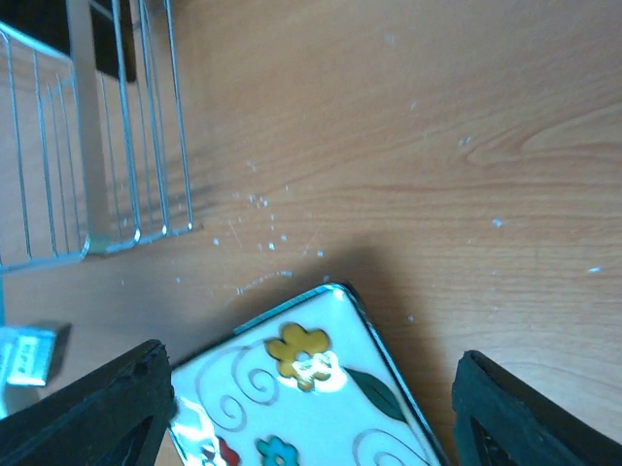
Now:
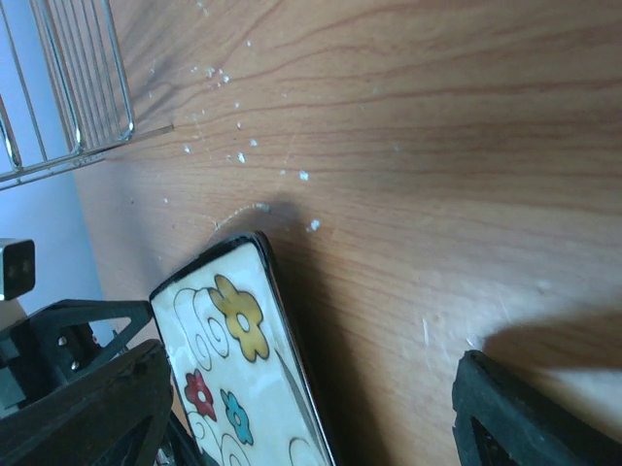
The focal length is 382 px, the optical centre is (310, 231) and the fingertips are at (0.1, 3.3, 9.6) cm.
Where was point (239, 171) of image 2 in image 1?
[268, 253]
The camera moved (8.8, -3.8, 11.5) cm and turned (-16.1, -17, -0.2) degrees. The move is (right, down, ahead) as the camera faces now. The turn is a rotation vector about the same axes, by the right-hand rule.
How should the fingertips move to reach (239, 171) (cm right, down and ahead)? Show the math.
Same point in image 1: (268, 253)
Lens distortion: small
Without the rotation = (268, 253) rotated by (16.1, 17, 0.2) degrees = (384, 143)
Disparity in x = 384 − 239 = 145 px
Pixels from centre = 384 − 310 = 74 px
Depth = (focal length × move right − pixels from centre × move ahead) ÷ disparity = (382 × 8.8 − 74 × 11.5) ÷ 145 = (3361.6 − 851) ÷ 145 = 2510.6 ÷ 145 = 17.3 cm
Right of the camera = (x − centre x) × depth ÷ focal length = (239 − 310) × 17.3 ÷ 382 = -3.2 cm
Down from the camera = (y − centre y) × depth ÷ focal length = (171 − 231) × 17.3 ÷ 382 = -2.7 cm
Offset = (right, down, depth) − fingertips = (-3.2, -2.7, 17.3) − (0.1, 3.3, 9.6) = (-3.3, -6.0, 7.7) cm
Would the fingertips close on that exact spot? no
